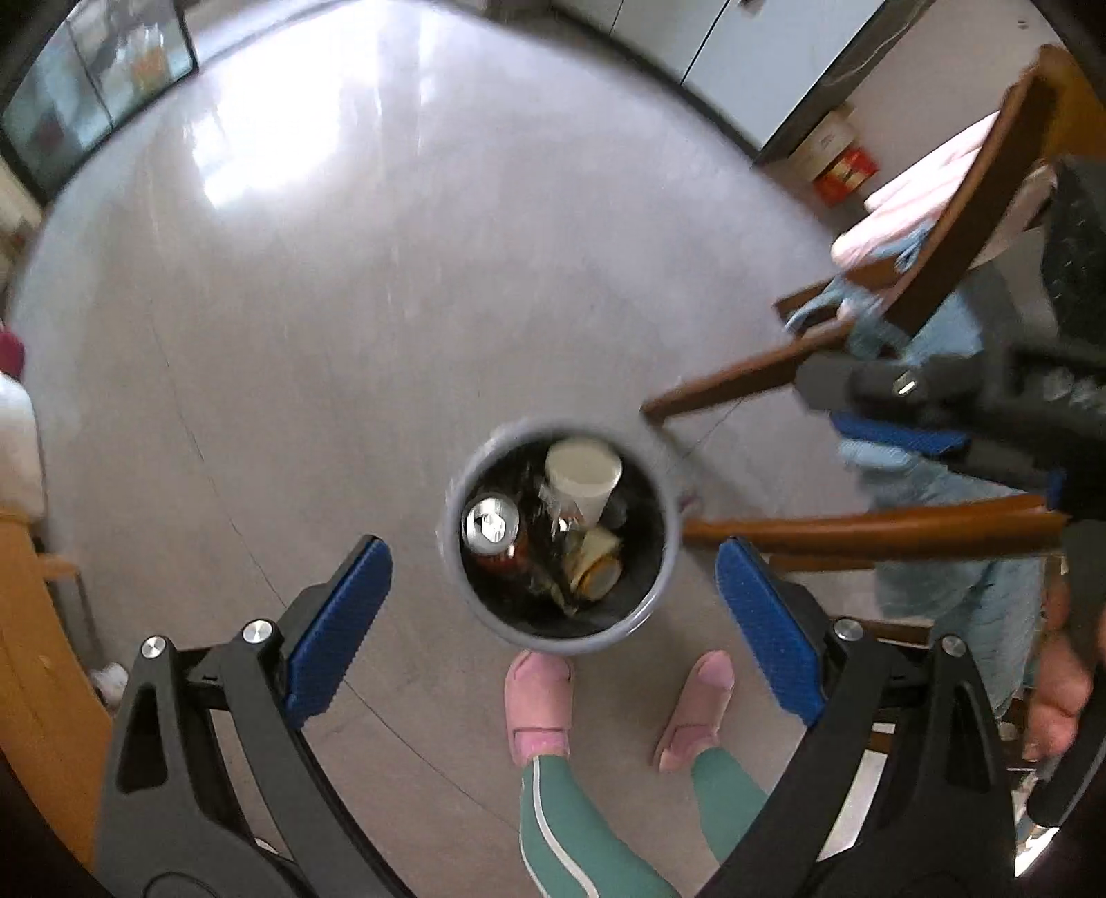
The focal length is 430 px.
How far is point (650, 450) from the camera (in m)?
0.680
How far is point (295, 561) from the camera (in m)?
0.539
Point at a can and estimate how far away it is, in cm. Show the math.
Position in the image: (493, 531)
Opposite edges: (461, 533), (525, 533)
Size in pixels = 525 - 461 = 64 px
Real size ≈ 5.8 cm
Depth = focal length · real size / size in pixels = 430 · 5.8 / 64 = 39.0 cm
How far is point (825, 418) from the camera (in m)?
0.776
